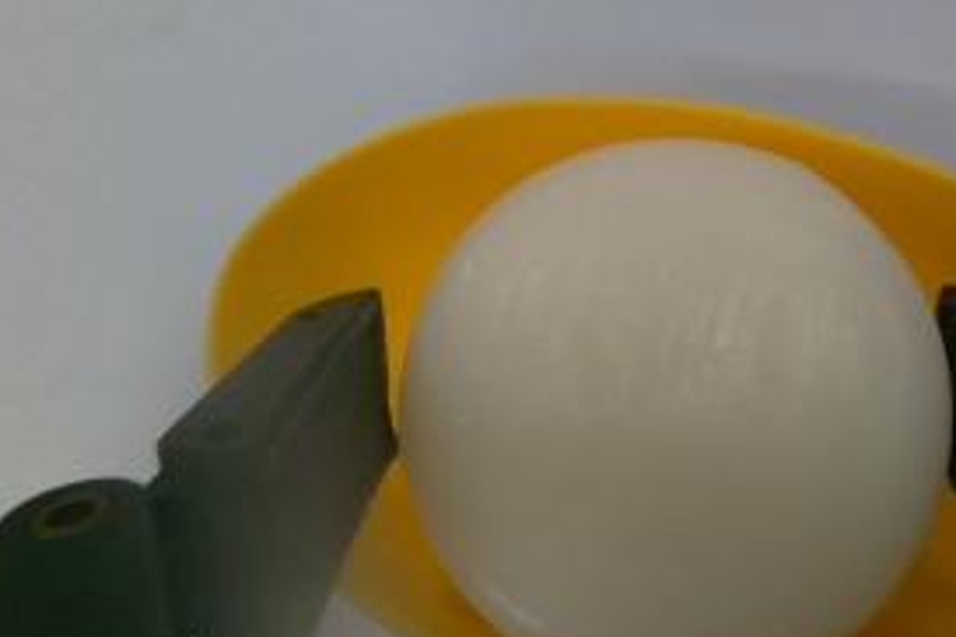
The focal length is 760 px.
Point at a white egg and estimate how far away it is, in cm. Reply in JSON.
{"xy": [677, 376], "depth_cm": 6.8}
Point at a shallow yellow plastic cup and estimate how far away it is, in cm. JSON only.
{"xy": [425, 190], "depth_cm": 11.6}
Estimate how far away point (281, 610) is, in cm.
6.7
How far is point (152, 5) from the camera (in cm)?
19.9
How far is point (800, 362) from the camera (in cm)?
6.9
